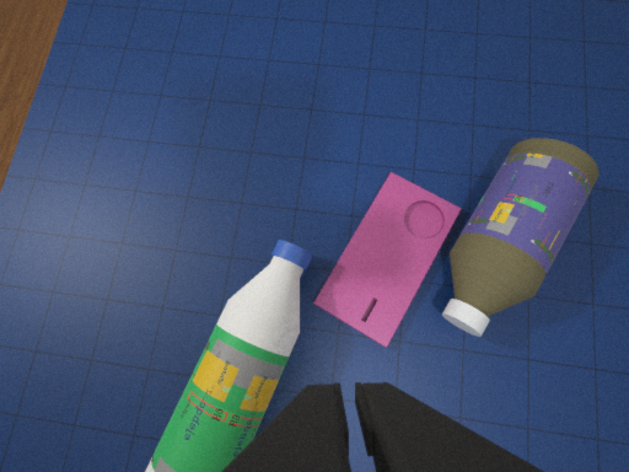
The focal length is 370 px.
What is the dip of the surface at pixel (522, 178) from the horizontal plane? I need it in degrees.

38°

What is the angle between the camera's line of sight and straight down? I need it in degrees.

14°

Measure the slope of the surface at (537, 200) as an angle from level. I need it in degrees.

9°

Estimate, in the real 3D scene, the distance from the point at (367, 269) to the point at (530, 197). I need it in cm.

13 centimetres

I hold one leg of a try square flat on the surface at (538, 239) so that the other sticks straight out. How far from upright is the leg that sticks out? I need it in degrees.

14°

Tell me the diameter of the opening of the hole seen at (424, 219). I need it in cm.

3 centimetres

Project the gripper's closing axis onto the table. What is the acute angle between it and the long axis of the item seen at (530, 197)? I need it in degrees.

55°

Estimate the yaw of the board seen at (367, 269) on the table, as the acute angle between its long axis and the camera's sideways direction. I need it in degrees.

59°

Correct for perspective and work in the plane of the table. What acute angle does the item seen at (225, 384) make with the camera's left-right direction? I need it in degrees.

66°

